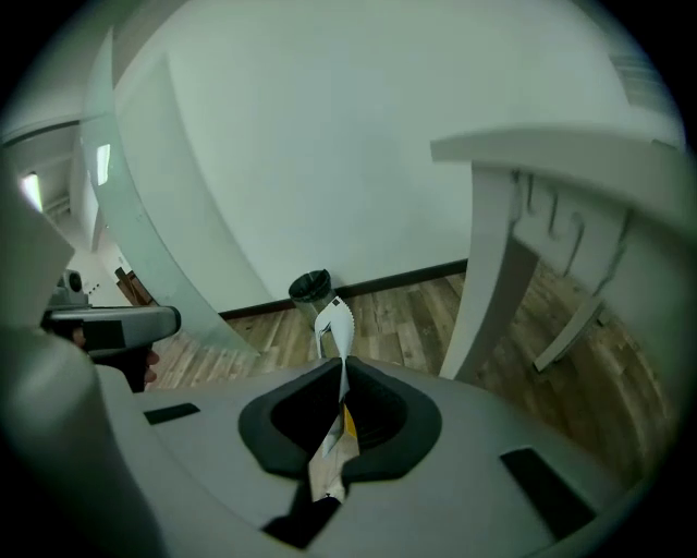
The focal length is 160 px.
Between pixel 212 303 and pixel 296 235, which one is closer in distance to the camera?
pixel 296 235

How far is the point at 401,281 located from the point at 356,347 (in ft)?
1.669

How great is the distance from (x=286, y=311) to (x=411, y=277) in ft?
3.081

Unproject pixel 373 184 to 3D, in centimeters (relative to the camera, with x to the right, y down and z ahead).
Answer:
(12.8, -44.6, 74.4)

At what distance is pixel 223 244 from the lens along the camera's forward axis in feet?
3.141

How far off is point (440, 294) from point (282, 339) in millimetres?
1034

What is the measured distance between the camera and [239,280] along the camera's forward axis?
1113 millimetres

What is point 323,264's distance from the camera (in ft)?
3.317

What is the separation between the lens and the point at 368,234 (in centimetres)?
89.3

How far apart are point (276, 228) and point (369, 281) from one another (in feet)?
2.180

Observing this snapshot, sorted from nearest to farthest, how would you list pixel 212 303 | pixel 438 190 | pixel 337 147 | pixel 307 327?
1. pixel 337 147
2. pixel 438 190
3. pixel 307 327
4. pixel 212 303

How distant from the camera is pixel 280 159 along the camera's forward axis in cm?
68.8

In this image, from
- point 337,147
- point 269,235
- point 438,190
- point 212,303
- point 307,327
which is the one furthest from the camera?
point 212,303

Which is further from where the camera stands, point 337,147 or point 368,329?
point 368,329

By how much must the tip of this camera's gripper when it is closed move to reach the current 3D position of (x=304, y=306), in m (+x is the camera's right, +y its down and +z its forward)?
(-0.221, 0.116, 0.746)

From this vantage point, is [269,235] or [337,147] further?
[269,235]

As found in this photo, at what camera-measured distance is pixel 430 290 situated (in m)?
0.965

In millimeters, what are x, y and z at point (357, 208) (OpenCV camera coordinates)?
(55, -346, 817)

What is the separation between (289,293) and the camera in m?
0.870

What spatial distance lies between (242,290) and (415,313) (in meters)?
1.247

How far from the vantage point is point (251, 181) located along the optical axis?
746 mm

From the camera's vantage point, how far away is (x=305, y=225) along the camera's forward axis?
2.883 feet

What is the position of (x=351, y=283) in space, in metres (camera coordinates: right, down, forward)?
(0.027, 0.058, 1.083)

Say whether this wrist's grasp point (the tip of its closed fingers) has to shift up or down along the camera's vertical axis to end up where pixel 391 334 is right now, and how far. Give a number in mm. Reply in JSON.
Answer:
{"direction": "down", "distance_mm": 256}

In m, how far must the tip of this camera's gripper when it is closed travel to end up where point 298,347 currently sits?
0.932

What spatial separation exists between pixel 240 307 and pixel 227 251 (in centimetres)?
54.2

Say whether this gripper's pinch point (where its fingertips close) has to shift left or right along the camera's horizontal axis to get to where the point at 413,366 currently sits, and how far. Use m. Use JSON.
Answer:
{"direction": "right", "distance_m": 0.303}
